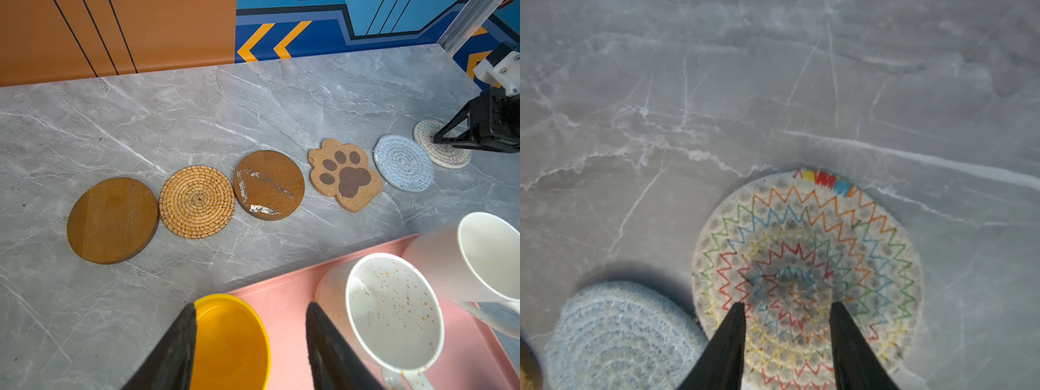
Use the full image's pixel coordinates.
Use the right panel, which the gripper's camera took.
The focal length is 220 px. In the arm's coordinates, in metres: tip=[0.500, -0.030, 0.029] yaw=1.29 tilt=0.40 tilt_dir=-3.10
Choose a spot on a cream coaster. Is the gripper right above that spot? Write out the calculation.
Cream coaster: at (808, 243)
Going straight down, the gripper lands at: (791, 303)
Offset right in the picture: about 0.008 m
Offset up in the picture: about 0.027 m
Picture right, in the arm's axes = (cos(yaw), sin(yaw)) = (cos(1.29), sin(1.29)) = (0.277, 0.961)
Picture up, in the arm's axes = (-sin(yaw), cos(yaw)) = (-0.961, 0.277)
Move = offset right * picture right + offset up * picture up = 0.008 * (0.277, 0.961) + 0.027 * (-0.961, 0.277) = (-0.024, 0.015) m
New position = tip + move = (0.500, -0.030) + (-0.024, 0.015) = (0.476, -0.015) m
Distance to move = sqrt((-0.024)^2 + 0.015^2) = 0.028 m
Lined up (within 0.02 m)? 0.028 >= 0.02, so no
